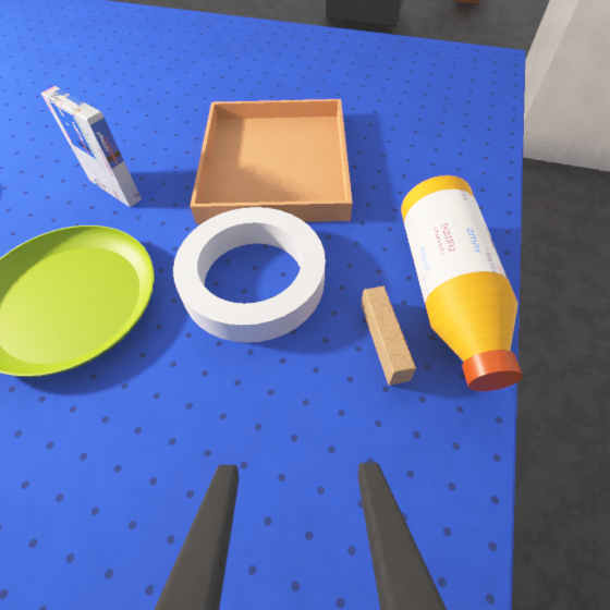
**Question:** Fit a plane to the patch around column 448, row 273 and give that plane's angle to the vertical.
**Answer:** 50°.

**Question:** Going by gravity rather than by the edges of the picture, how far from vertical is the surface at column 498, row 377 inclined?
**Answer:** 0°.

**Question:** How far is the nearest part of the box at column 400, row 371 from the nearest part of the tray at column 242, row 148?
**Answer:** 8.5 centimeters.

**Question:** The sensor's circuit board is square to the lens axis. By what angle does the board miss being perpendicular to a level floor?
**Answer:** 56°.

